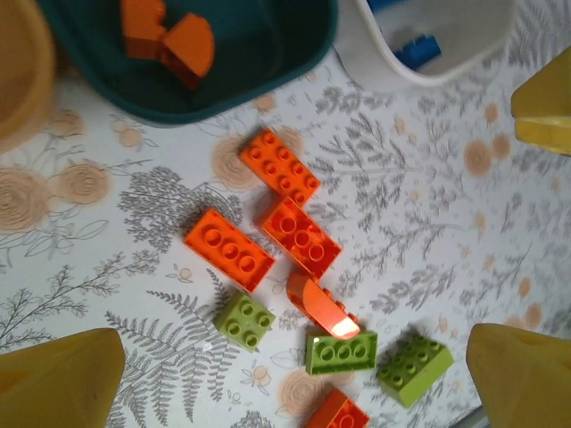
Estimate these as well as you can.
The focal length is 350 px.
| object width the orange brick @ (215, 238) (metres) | 0.031 |
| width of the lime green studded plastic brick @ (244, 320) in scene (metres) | 0.034 |
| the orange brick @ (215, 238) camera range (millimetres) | 251 |
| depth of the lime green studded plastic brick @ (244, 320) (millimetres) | 249 |
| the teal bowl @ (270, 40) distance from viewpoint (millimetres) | 272 |
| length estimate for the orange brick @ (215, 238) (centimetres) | 6.3 |
